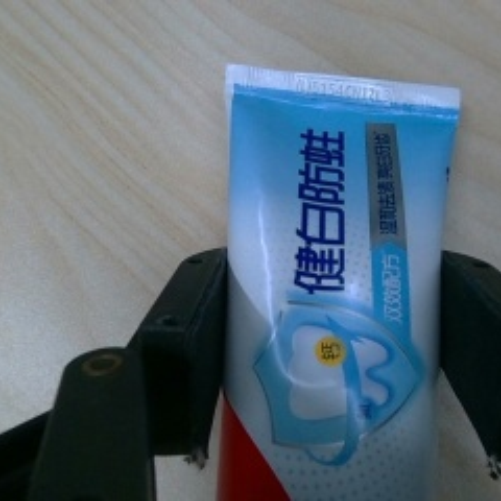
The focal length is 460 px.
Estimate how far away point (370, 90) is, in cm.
11.6
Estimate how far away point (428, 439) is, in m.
0.076
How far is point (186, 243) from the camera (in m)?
0.114
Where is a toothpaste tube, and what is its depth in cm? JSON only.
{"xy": [341, 140], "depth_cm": 10.8}
